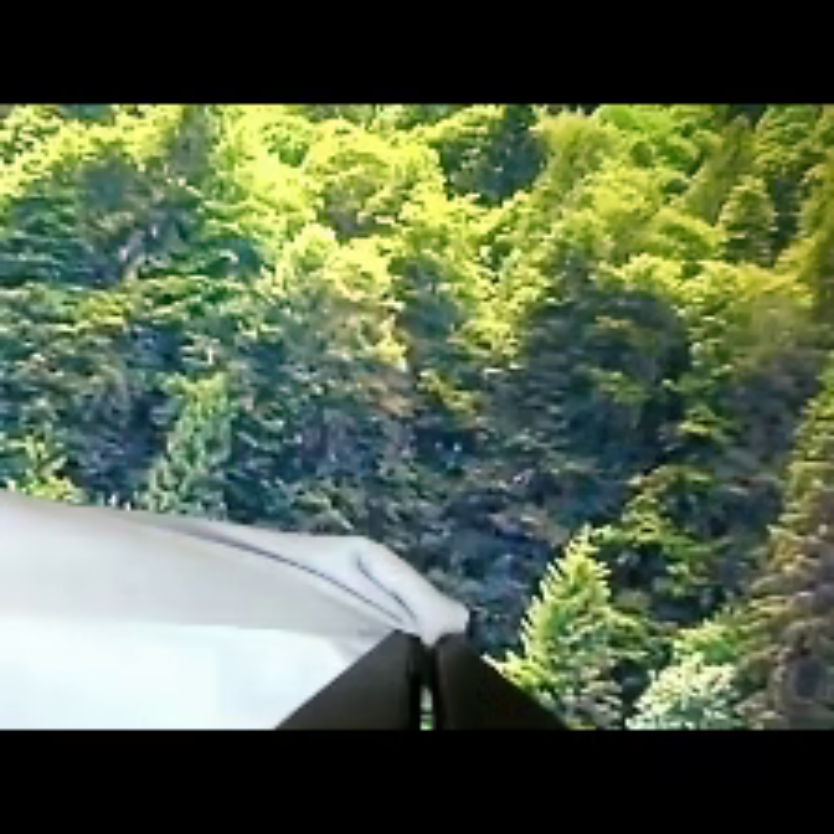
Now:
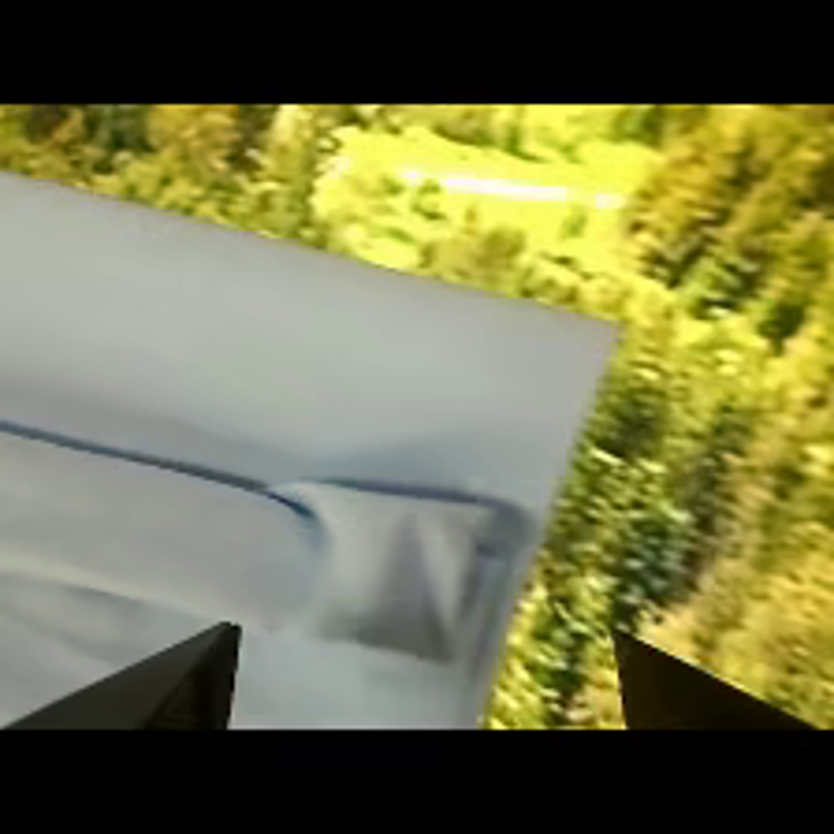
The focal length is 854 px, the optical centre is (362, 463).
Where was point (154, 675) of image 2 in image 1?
on the gripper
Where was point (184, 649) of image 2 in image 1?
on the gripper
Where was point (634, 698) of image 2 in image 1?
on the gripper
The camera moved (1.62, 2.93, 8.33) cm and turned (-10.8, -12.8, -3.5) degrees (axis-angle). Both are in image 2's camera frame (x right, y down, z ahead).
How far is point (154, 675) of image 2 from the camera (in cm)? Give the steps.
In image 1: it moves with the camera, so can't triangulate
Estimated depth ≈ 13.3 cm
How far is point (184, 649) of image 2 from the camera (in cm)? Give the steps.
In image 1: it moves with the camera, so can't triangulate
Estimated depth ≈ 14.8 cm
